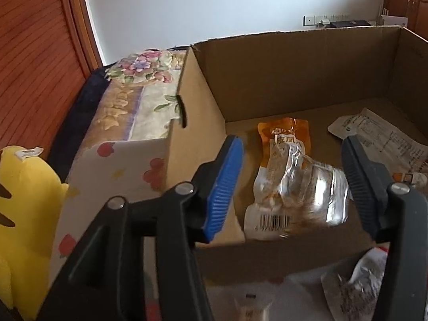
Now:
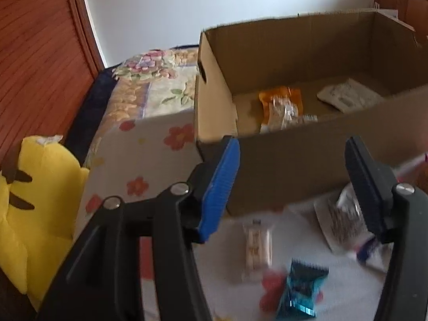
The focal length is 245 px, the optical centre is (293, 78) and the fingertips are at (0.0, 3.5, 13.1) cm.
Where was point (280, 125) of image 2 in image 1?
[283, 170]
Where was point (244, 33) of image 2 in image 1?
[241, 49]
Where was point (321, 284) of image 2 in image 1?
out of view
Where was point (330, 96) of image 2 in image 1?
[344, 131]
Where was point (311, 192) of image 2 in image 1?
[318, 262]
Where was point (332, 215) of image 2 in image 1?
[343, 292]
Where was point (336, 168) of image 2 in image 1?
[350, 235]
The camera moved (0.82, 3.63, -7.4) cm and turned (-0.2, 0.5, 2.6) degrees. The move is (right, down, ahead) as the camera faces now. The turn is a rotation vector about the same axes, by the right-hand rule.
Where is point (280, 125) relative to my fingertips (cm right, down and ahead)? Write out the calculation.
Same point in image 1: (283, 170)
Lens distortion: too large to triangulate
Depth: about 31.7 cm
Right of the camera = (x - centre x) * depth / focal length = (280 - 293) * 31.7 / 245 = -1.7 cm
Down from the camera = (y - centre y) * depth / focal length = (125 - 78) * 31.7 / 245 = 6.1 cm
Offset = (right, down, depth) - fingertips = (-1.7, 6.1, 31.7) - (0.0, 3.5, 13.1) = (-1.7, 2.6, 18.6) cm
Would closing now pinch that exact spot? no
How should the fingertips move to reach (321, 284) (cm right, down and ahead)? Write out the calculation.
Same point in image 1: out of view, so can't triangulate
Depth: about 15.4 cm
Right of the camera: about 2.4 cm
Down from the camera: about 17.8 cm
Offset = (right, down, depth) - fingertips = (2.4, 17.8, 15.4) - (0.0, 3.5, 13.1) = (2.4, 14.3, 2.3) cm
Would closing now pinch that exact spot? no
